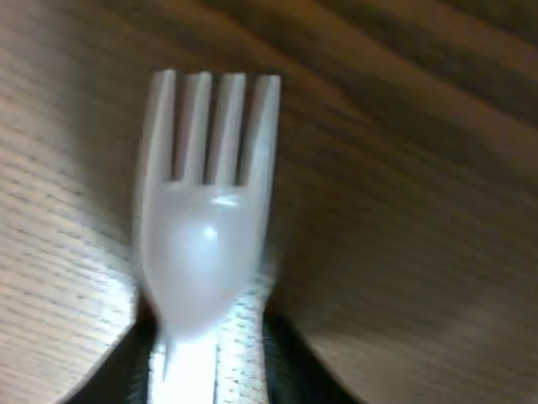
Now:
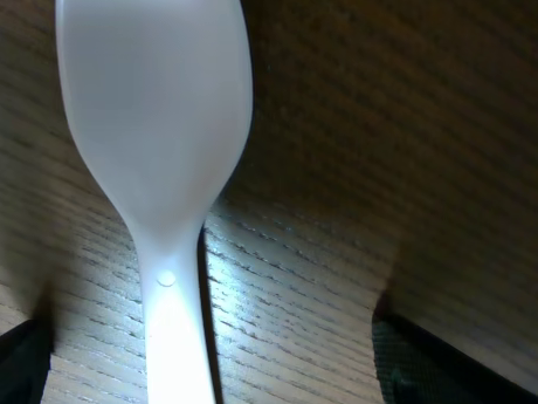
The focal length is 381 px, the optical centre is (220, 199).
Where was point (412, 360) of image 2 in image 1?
on the gripper
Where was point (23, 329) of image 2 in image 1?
on the gripper
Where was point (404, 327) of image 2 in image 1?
on the gripper
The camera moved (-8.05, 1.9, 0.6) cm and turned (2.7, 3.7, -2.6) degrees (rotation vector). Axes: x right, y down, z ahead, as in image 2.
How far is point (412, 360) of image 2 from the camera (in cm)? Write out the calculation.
Match in image 1: it moves with the camera, so can't triangulate
Depth by eye ~ 7.6 cm
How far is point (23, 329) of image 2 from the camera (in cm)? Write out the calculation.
Match in image 1: it moves with the camera, so can't triangulate
Depth by eye ~ 8.3 cm
